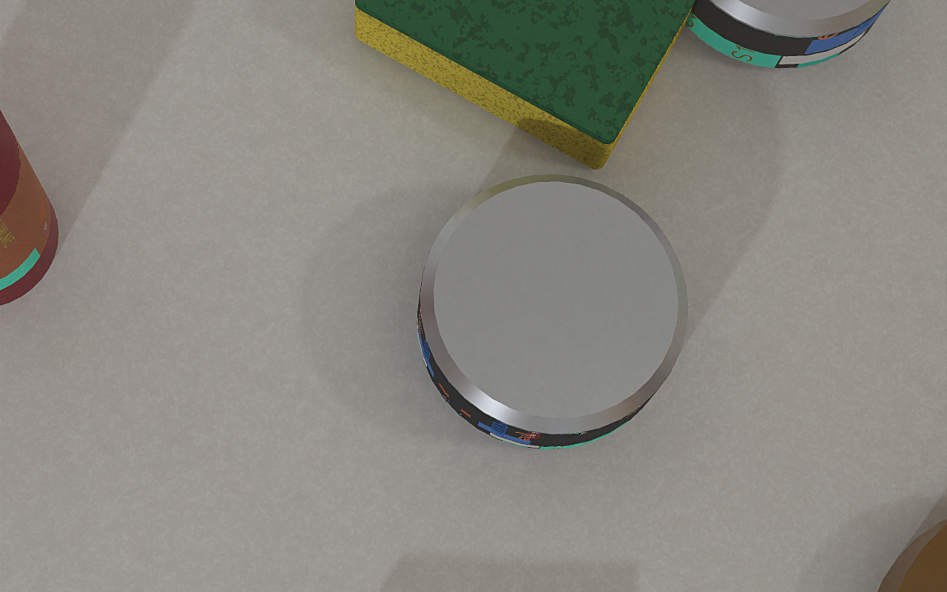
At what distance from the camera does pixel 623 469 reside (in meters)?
0.53

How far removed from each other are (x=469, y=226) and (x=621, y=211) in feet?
0.16

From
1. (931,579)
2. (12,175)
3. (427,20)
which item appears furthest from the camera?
(427,20)

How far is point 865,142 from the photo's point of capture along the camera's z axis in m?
0.56

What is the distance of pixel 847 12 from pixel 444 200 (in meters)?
0.15

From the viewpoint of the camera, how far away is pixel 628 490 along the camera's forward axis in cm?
52.5

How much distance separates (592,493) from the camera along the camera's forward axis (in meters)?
0.52

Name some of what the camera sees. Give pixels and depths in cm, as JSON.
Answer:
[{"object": "can", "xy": [550, 311], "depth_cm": 50.3}]

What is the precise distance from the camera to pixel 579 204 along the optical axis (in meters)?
0.51

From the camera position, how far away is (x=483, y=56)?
530 millimetres

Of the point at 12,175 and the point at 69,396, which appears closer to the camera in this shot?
the point at 12,175

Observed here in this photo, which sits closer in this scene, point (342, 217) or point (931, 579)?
point (931, 579)

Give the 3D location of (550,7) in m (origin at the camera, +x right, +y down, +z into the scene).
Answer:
(0.026, -0.096, 0.536)

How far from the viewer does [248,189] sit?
0.54m

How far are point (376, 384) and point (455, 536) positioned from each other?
2.20 inches

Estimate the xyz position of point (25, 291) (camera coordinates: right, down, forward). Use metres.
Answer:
(-0.146, -0.001, 0.527)

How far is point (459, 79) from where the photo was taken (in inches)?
21.43

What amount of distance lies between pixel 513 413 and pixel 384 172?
0.10 meters
